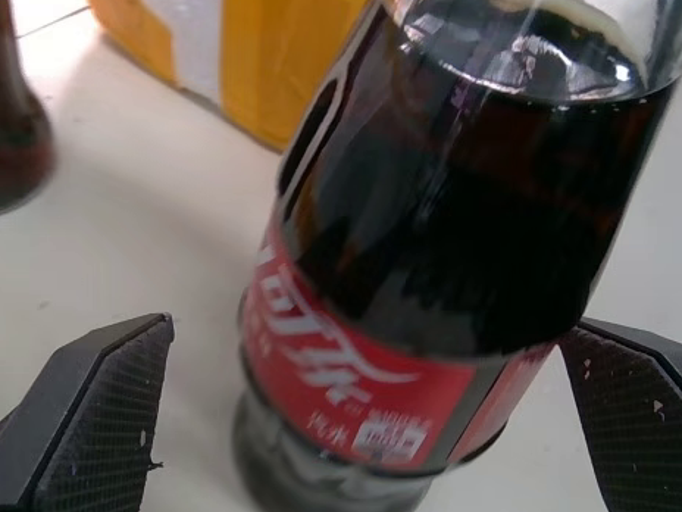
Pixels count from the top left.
Q1. What's the range from the camera to the point at (88,134)?
A1. 22.2 cm or so.

Q2. Find the distance between the point at (490,368) and the camera.
A2. Somewhere near 8.6 cm.

Q3. So how far away from us is the point at (62,352) in this picture?
A3. Looks like 7.7 cm.

